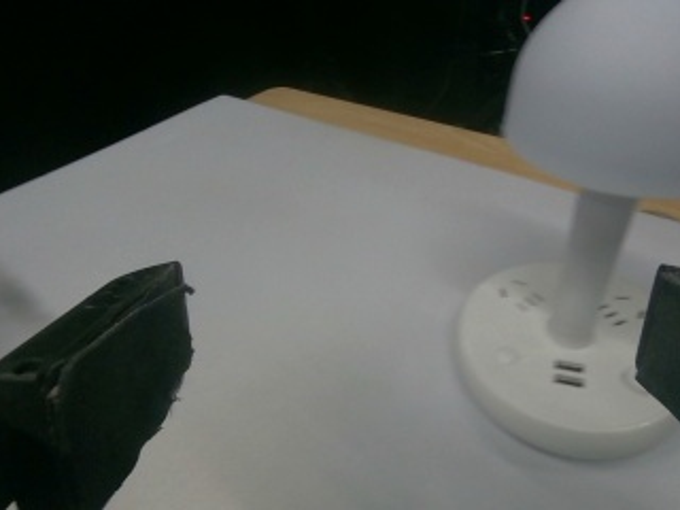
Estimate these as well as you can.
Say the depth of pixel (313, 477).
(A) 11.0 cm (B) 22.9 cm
B
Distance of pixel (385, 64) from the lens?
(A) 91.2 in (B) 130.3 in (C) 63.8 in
C
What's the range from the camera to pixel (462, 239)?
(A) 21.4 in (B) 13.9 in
B
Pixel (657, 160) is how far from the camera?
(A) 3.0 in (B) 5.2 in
B
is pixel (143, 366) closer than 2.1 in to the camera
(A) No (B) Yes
A
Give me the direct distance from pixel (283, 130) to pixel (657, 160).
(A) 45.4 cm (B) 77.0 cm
A
